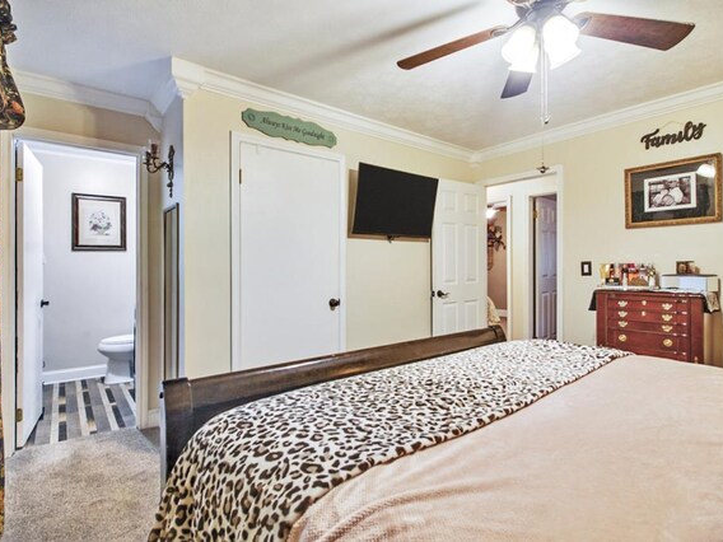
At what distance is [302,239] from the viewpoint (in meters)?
2.98

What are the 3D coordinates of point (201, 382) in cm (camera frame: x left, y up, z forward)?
(54, -38, 136)

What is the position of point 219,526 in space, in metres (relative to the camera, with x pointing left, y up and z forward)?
(0.32, -0.57, 0.90)

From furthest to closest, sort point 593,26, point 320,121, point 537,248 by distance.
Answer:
point 537,248 > point 320,121 > point 593,26

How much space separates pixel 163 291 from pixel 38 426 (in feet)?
4.46

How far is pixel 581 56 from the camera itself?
2401 millimetres

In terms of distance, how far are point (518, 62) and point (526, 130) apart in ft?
6.46

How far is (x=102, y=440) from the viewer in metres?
2.75

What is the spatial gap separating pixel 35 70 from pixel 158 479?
2.58m

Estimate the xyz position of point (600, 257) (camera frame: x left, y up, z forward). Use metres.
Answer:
(-1.98, 0.11, 3.45)

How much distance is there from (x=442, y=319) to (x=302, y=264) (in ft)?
5.22

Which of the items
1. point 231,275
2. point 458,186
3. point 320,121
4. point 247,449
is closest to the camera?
point 247,449

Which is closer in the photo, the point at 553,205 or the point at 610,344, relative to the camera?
the point at 610,344

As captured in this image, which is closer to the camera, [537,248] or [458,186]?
[458,186]

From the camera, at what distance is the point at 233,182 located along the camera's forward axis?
265 centimetres

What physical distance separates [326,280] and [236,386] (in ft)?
5.72

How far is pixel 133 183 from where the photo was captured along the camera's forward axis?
460 centimetres

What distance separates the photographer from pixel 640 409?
1275 mm

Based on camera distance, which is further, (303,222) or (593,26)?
(303,222)

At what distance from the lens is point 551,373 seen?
1.64 meters

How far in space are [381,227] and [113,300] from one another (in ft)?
10.7

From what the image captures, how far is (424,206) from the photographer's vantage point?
3.69m

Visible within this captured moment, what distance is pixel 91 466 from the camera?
2391mm
